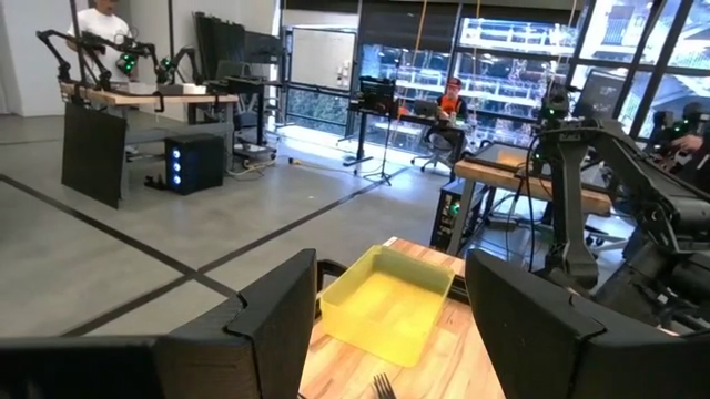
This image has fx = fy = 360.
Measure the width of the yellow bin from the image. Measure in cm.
20.0 cm
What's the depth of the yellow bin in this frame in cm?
71.8 cm
